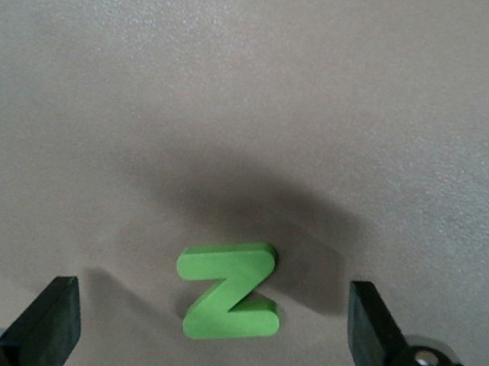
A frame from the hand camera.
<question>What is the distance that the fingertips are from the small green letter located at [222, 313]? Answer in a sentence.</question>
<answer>The small green letter located at [222, 313] sits 0.6in from the gripper's fingertips.</answer>
